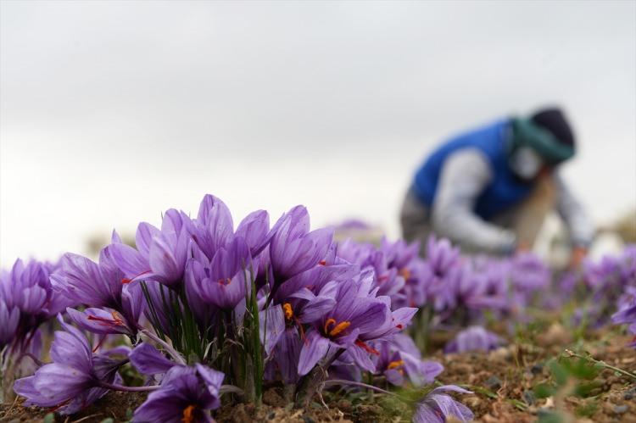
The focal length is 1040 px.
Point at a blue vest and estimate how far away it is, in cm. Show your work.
Pixel: (496, 159)
Endpoints: (418, 169), (531, 184)
Apparent size = sqrt((531 - 418)^2 + (184 - 169)^2) = 114 px
Physical size ≈ 49.5 cm
Distance = focal length * physical size / apparent size = 1040 * 49.5 / 114 = 451.6 cm
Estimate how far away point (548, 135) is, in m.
4.344
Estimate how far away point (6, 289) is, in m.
2.232
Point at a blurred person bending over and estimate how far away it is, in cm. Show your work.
Pixel: (497, 186)
Endpoints: (400, 214), (573, 154)
Apparent size = sqrt((573 - 400)^2 + (214 - 154)^2) = 183 px
Physical size ≈ 78.1 cm
Distance = focal length * physical size / apparent size = 1040 * 78.1 / 183 = 443.8 cm
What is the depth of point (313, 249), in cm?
210.3
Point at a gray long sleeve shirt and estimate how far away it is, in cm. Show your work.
Pixel: (478, 230)
Endpoints: (436, 194), (592, 228)
Apparent size = sqrt((592 - 436)^2 + (228 - 194)^2) = 160 px
Physical size ≈ 65.8 cm
Distance = focal length * physical size / apparent size = 1040 * 65.8 / 160 = 427.7 cm
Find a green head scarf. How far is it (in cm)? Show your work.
Pixel: (539, 141)
Endpoints: (512, 126), (571, 158)
Apparent size = sqrt((571 - 512)^2 + (158 - 126)^2) = 67 px
Physical size ≈ 27.6 cm
Distance = focal length * physical size / apparent size = 1040 * 27.6 / 67 = 428.4 cm
